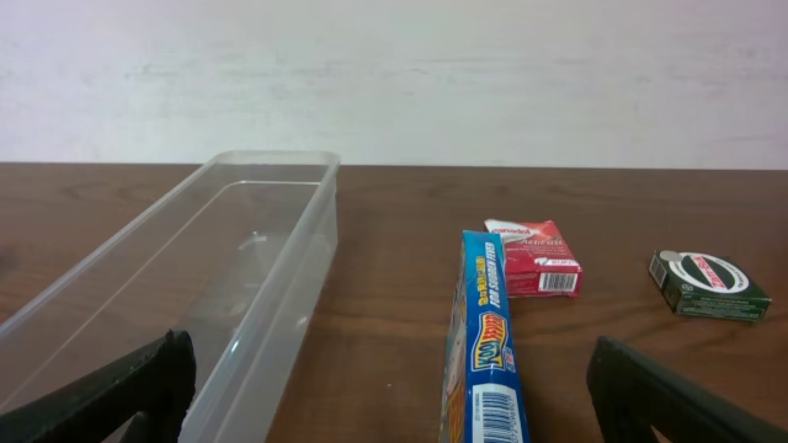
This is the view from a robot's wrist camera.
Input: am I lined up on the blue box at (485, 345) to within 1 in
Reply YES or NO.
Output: NO
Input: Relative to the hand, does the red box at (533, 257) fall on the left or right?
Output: right
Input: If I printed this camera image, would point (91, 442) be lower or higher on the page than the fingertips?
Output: lower
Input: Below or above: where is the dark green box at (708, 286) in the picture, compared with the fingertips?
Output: above
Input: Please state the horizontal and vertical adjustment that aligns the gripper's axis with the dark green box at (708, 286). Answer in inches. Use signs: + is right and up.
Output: 10.2, -4.4
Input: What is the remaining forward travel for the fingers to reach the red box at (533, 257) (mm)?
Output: 231
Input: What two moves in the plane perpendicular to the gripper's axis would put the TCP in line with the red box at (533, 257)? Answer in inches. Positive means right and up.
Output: 4.8, -4.0
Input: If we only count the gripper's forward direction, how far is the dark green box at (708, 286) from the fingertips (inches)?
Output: 7.9
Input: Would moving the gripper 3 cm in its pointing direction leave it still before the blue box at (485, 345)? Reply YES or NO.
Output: YES
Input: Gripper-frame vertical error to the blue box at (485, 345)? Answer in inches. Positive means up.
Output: -2.0
